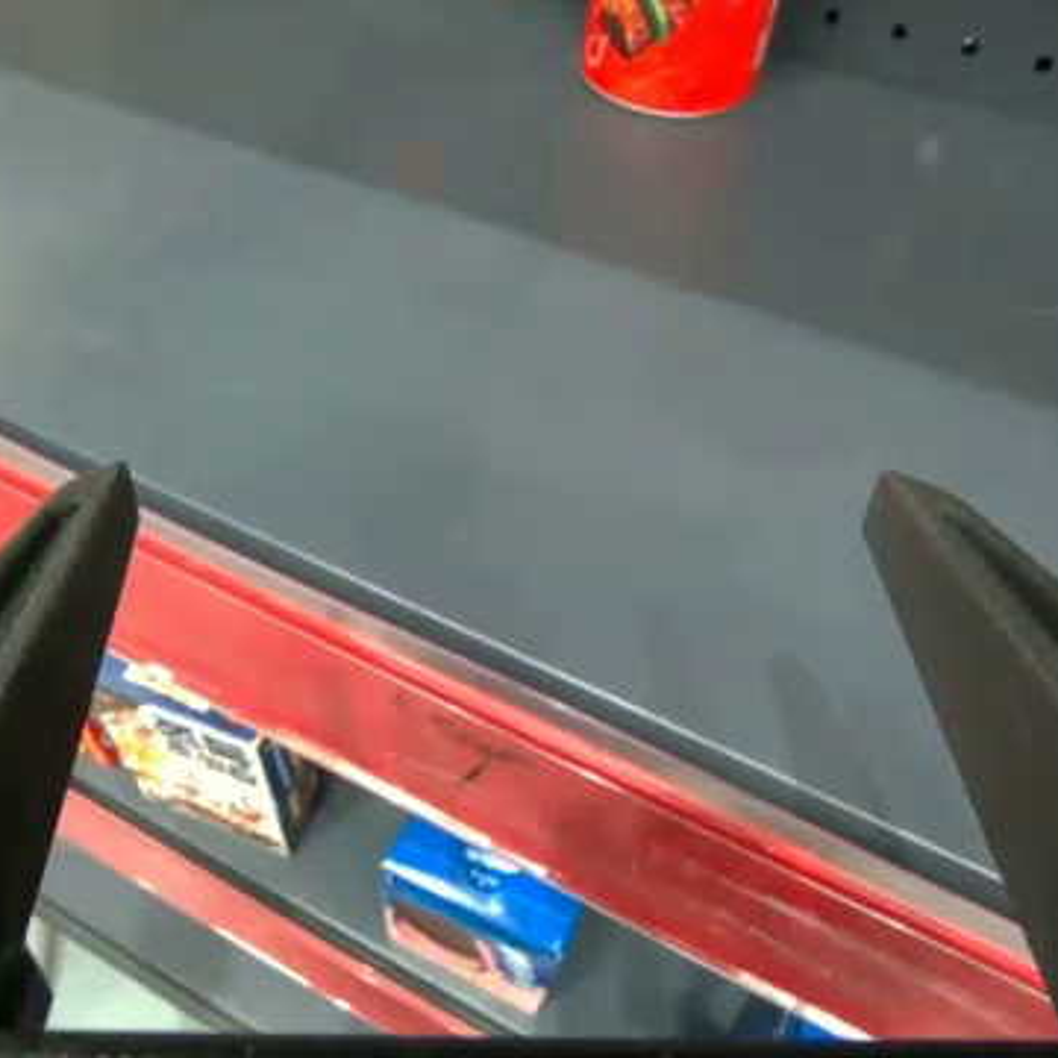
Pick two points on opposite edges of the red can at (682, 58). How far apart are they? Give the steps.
Physical size ≈ 6.7 cm
Edge pixels: (583, 58), (759, 58)
Size in the image = 759 - 583 = 176 px
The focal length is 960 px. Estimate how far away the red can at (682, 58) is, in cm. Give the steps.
Distance = focal length * physical size / size in the image = 960 * 6.7 / 176 = 36.5 cm
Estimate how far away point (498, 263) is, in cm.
30.3
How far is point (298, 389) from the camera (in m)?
0.269
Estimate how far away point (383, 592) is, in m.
0.228
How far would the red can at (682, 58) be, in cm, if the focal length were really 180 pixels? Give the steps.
Distance = focal length * physical size / size in the image = 180 * 6.7 / 176 = 6.9 cm
